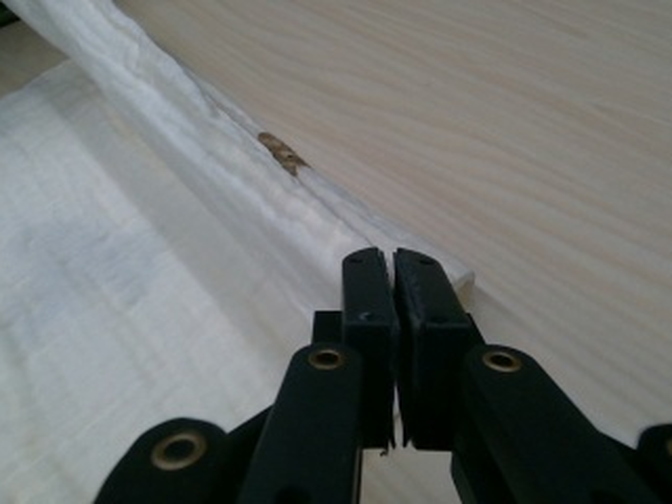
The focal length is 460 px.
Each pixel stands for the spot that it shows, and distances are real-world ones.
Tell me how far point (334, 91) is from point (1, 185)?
0.608ft

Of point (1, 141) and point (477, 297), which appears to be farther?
point (1, 141)

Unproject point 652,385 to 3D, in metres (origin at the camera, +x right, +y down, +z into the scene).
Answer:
(0.106, 0.045, 0.150)

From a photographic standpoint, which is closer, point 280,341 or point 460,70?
point 280,341

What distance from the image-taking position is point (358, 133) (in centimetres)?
23.5

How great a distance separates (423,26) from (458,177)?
0.428 ft

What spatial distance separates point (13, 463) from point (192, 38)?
0.857 ft

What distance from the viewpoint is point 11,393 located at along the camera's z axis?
0.17 metres

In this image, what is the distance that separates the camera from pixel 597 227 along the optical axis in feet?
0.62

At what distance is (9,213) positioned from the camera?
8.96 inches

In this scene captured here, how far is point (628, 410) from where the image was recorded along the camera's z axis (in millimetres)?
147

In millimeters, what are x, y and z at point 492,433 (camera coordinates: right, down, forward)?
(21, 24, 60)

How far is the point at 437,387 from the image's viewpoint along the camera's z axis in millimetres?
76

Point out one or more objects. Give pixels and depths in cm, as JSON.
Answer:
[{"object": "cloth", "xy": [89, 316], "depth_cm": 18.8}]

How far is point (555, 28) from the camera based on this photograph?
270 mm

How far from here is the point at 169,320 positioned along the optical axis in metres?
0.18

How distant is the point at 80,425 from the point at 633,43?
1.081 ft

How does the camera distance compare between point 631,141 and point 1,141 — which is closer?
point 631,141
